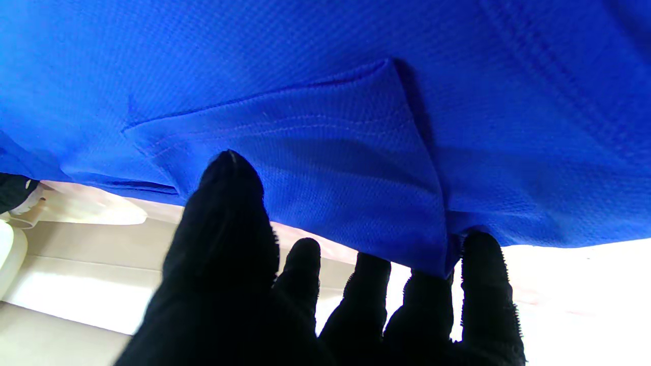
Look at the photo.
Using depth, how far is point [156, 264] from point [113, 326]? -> 8.9 centimeters
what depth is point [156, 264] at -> 36.8 centimeters
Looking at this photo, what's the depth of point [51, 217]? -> 47.2 centimeters
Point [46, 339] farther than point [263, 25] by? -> 28.7 centimeters
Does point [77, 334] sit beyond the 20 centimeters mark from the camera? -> yep
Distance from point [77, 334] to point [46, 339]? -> 5.0 centimeters
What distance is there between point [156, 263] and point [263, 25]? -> 38.6 centimeters
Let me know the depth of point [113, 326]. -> 34.9 centimeters
